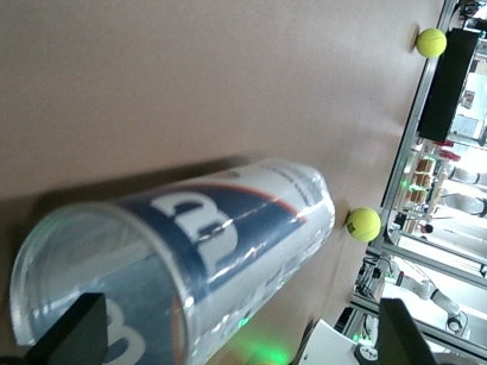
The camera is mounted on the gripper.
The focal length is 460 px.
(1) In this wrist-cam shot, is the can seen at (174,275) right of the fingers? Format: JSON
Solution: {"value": false}
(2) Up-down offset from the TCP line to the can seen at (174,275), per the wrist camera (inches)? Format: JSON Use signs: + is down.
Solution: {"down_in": -0.8}
